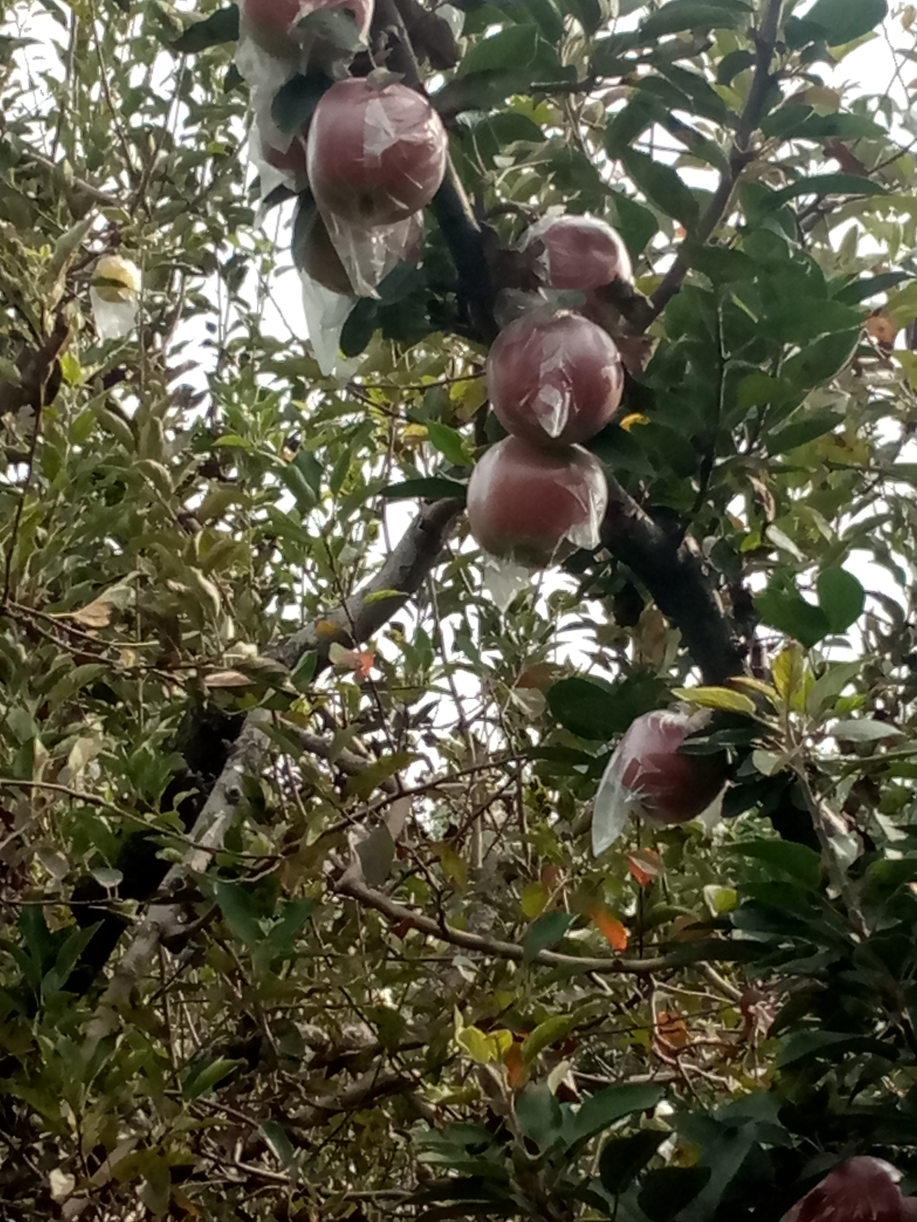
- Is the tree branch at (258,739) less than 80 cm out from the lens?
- Nope.
